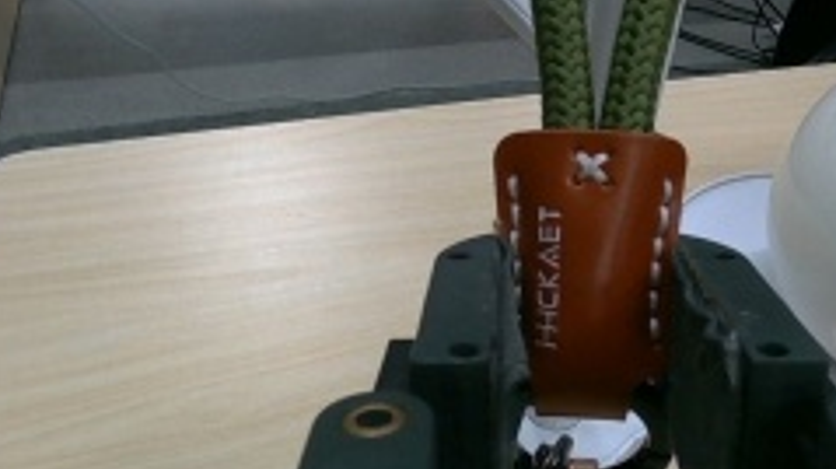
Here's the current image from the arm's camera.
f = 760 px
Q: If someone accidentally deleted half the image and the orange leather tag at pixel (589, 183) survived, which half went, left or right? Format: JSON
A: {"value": "left"}
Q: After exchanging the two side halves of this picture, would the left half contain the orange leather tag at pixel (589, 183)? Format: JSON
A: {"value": "yes"}
